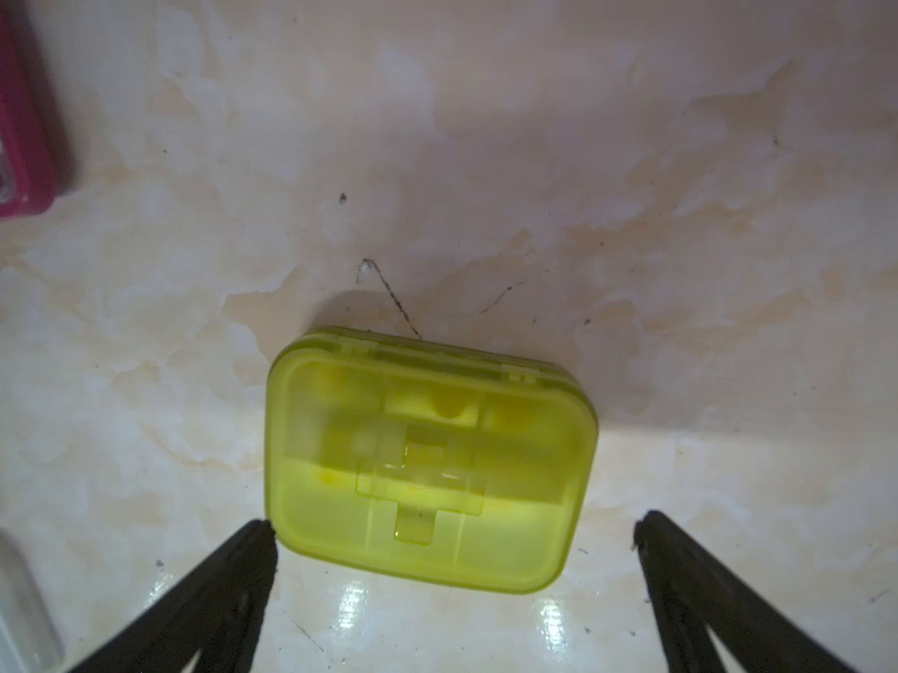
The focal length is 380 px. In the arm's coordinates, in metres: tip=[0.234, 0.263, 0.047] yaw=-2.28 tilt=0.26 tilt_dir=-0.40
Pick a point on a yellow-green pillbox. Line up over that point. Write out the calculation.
Yellow-green pillbox: pixel (433, 461)
Where the gripper would land: (467, 489)
Error right in the picture ≈ -0.011 m
Error up in the picture ≈ 0.009 m
Picture right, in the arm's axes = (cos(yaw), sin(yaw)) = (cos(-2.28), sin(-2.28)) = (-0.651, -0.759)
Picture up, in the arm's axes = (-sin(yaw), cos(yaw)) = (0.759, -0.651)
Move = error right × picture right + error up × picture up = -0.011 × (-0.651, -0.759) + 0.009 × (0.759, -0.651) = (0.014, 0.002) m
New position = tip + move = (0.234, 0.263) + (0.014, 0.002) = (0.248, 0.265) m
Distance to move = √(0.014² + 0.002²) = 0.014 m
Lined up before moving (within 0.02 m)? 0.014 < 0.02, so yes
